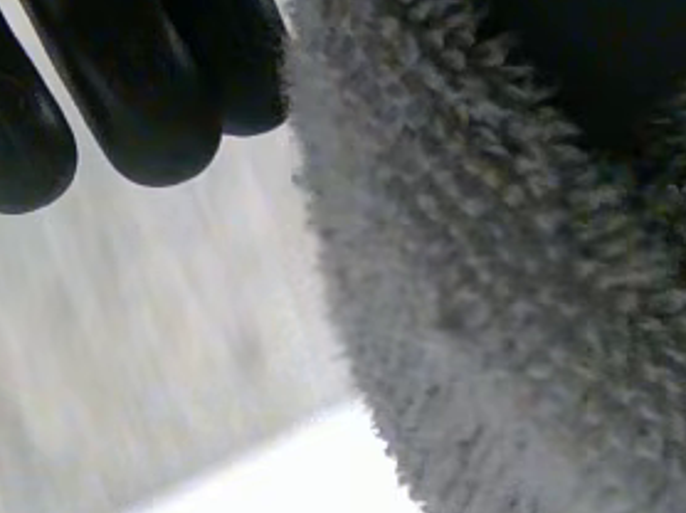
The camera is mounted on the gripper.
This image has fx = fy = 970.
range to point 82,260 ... 0.61 m.
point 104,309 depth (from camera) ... 0.61 m.
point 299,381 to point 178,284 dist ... 0.12 m.
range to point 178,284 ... 0.64 m.
